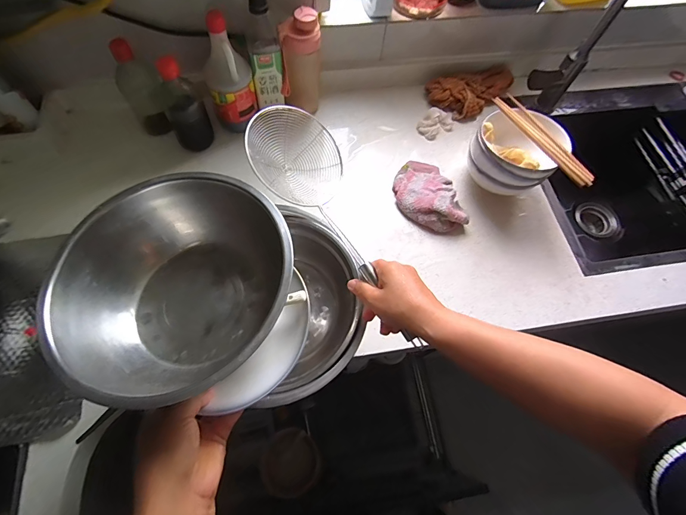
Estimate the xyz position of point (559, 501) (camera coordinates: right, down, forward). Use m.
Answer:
(0.711, 0.803, 1.194)

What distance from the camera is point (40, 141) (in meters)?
0.673

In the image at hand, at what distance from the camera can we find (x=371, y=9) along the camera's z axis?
0.694m

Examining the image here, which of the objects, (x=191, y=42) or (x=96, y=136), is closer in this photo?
(x=191, y=42)

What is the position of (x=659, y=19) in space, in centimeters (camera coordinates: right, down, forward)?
(82.8, -62.3, 94.7)

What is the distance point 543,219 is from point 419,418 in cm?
71.2

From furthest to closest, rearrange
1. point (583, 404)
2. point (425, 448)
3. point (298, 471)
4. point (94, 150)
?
point (425, 448) > point (298, 471) > point (94, 150) > point (583, 404)

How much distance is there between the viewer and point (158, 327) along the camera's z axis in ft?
1.175

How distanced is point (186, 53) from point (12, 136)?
0.380 m

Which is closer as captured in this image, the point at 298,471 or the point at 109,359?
the point at 109,359

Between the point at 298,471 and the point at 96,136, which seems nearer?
the point at 96,136

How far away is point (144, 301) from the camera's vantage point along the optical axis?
37.0 centimetres

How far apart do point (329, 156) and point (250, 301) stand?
0.265 metres

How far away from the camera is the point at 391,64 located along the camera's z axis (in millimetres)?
801

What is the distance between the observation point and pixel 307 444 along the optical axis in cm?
93.5

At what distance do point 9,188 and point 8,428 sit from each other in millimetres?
428

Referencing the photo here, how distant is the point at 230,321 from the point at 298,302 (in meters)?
0.073

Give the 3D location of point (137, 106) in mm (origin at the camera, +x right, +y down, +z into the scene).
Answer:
(-395, -289, 651)

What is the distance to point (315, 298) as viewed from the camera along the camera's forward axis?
0.572 m

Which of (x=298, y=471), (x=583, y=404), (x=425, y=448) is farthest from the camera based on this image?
(x=425, y=448)

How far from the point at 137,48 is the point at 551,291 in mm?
846

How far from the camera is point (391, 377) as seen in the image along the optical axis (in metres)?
1.127

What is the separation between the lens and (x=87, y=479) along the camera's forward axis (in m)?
0.501
